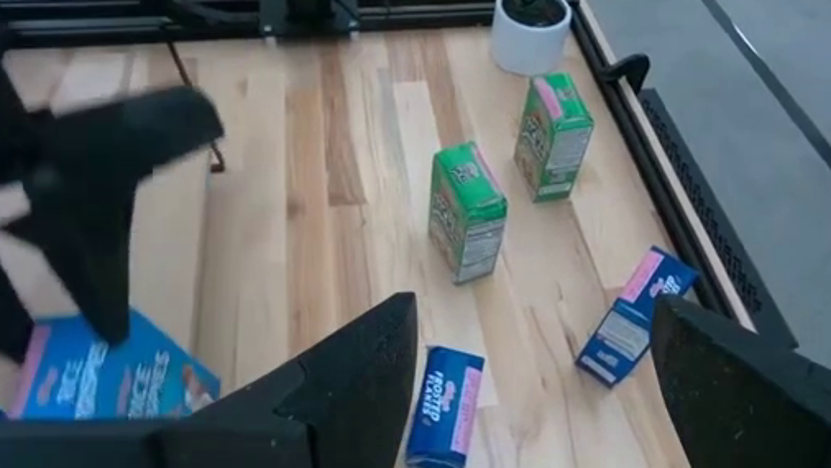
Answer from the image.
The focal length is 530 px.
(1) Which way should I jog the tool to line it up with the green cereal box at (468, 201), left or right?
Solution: left
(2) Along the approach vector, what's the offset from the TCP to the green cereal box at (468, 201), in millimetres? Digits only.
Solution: 322
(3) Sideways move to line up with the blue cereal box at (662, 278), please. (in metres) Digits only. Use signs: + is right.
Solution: +0.125
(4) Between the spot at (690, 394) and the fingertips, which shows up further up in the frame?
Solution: the fingertips
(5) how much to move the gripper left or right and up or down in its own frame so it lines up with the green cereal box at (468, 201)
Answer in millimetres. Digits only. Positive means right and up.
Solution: (-27, -78)
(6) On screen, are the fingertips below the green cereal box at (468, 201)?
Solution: yes
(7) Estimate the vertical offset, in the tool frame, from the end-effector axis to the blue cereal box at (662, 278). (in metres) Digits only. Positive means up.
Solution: -0.127
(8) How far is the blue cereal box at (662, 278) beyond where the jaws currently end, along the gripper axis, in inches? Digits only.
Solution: 11.0
